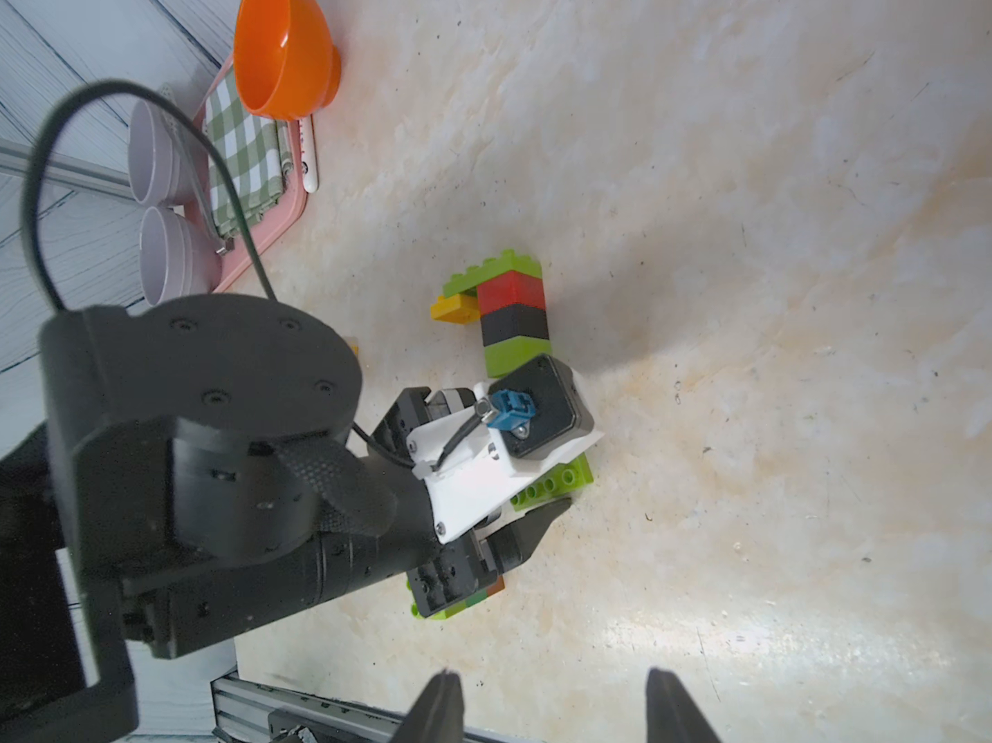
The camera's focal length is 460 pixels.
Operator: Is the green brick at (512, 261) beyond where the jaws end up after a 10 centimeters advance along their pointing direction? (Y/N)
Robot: Y
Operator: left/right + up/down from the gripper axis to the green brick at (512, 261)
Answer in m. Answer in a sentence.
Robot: In the gripper frame, pointing the fingers straight at the green brick at (512, 261) calls for a shift of 0.030 meters left and 0.040 meters up.
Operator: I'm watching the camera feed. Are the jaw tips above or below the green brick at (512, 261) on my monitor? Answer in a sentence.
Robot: The jaw tips appear below the green brick at (512, 261) in the 2D image.
